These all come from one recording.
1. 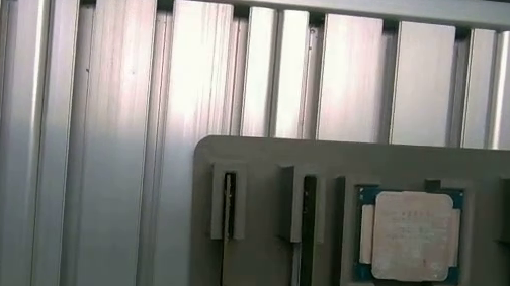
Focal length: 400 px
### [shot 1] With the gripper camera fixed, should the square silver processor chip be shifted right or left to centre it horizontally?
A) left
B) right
A) left

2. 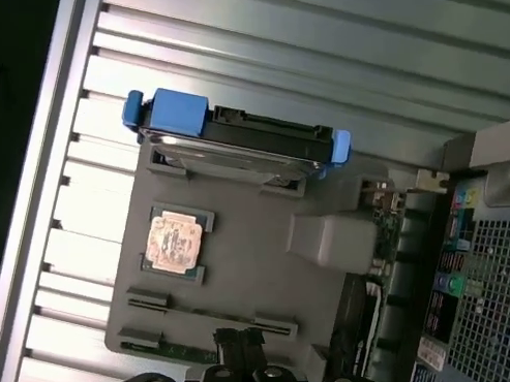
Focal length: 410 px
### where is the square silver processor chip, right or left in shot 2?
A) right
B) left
B) left

